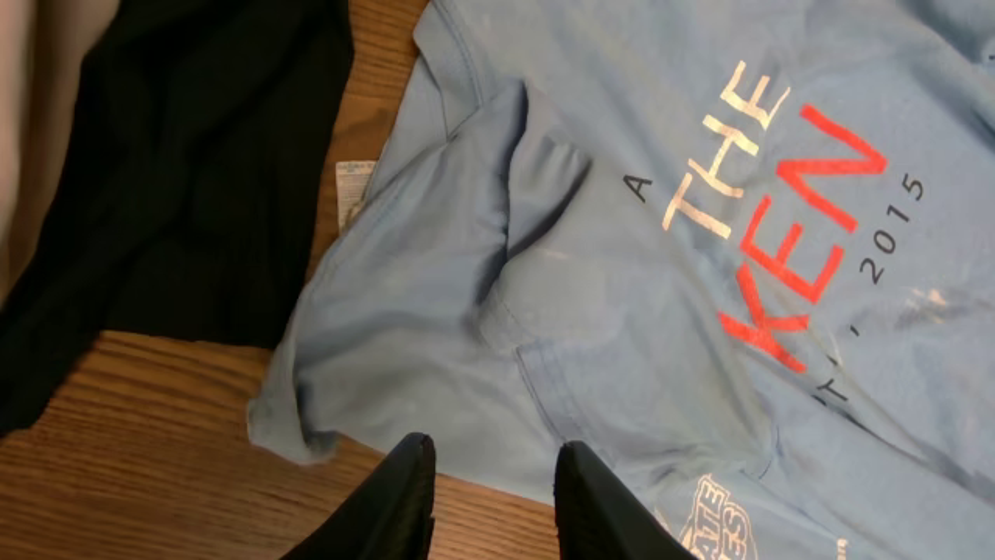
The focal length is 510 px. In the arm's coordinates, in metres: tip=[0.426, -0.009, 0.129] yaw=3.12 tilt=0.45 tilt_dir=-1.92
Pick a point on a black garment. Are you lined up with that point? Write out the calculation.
Black garment: pixel (174, 243)
Going straight down, the gripper lands at: (449, 347)
Offset right in the image ≈ -0.106 m
Offset up in the image ≈ 0.045 m
Image right, in the arm's axes = (cos(yaw), sin(yaw)) = (cos(3.12), sin(3.12)) = (-1.000, 0.022)
Image up, in the arm's axes = (-sin(yaw), cos(yaw)) = (-0.022, -1.000)
Move = offset right × image right + offset up × image up = -0.106 × (-1.000, 0.022) + 0.045 × (-0.022, -1.000) = (0.105, -0.047) m
Goal = tip + move = (0.426, -0.009) + (0.105, -0.047) = (0.531, -0.056) m
Length of the move = √(0.105² + (-0.047)²) = 0.115 m
Lined up (within 0.02 m)? 0.115 ≥ 0.02, so no
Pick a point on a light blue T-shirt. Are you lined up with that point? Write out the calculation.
Light blue T-shirt: pixel (658, 269)
Going straight down, the gripper lands at: (449, 347)
Offset right in the image ≈ 0.098 m
Offset up in the image ≈ 0.035 m
Image right, in the arm's axes = (cos(yaw), sin(yaw)) = (cos(3.12), sin(3.12)) = (-1.000, 0.022)
Image up, in the arm's axes = (-sin(yaw), cos(yaw)) = (-0.022, -1.000)
Move = offset right × image right + offset up × image up = 0.098 × (-1.000, 0.022) + 0.035 × (-0.022, -1.000) = (-0.099, -0.033) m
Goal = tip + move = (0.426, -0.009) + (-0.099, -0.033) = (0.327, -0.042) m
Length of the move = √((-0.099)² + (-0.033)²) = 0.104 m
Lined up (within 0.02 m)? 0.104 ≥ 0.02, so no
